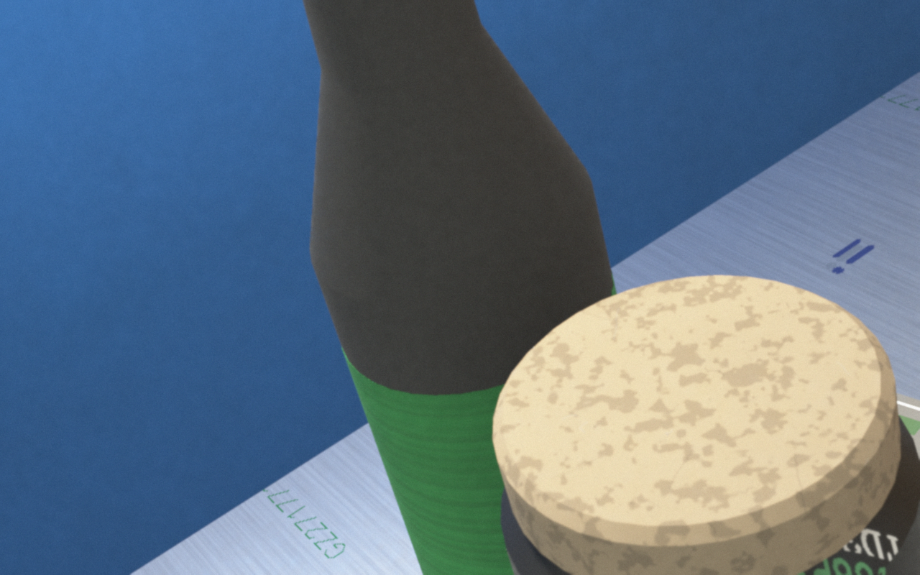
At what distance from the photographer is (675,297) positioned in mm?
254

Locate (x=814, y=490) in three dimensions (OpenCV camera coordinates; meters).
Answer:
(0.050, 0.028, 0.212)

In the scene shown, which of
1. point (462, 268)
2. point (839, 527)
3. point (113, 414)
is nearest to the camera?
point (839, 527)

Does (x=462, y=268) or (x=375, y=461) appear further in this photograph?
(x=375, y=461)

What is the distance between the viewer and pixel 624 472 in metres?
0.223

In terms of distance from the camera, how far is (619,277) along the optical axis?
517mm

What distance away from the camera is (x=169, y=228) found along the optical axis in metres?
0.581

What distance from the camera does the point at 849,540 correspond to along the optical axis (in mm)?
219

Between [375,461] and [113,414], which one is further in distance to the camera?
[113,414]

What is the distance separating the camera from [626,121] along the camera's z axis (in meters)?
0.696

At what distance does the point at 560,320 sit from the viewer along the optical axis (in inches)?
11.76

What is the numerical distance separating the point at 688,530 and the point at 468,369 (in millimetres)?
93

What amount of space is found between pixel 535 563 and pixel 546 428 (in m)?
0.021

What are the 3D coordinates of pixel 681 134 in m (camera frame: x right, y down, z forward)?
(0.106, -0.073, 0.720)

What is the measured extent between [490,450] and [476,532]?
0.082 feet

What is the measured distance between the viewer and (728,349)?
0.787ft

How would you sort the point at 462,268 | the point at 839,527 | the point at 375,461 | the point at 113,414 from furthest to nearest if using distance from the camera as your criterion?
1. the point at 113,414
2. the point at 375,461
3. the point at 462,268
4. the point at 839,527

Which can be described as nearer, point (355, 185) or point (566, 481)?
point (566, 481)

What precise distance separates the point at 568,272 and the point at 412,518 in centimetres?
7.5

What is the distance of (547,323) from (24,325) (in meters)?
0.319

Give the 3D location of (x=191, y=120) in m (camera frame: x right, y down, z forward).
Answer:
(-0.101, -0.063, 0.569)

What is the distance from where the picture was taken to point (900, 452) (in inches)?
9.33

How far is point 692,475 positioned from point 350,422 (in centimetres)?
45.9
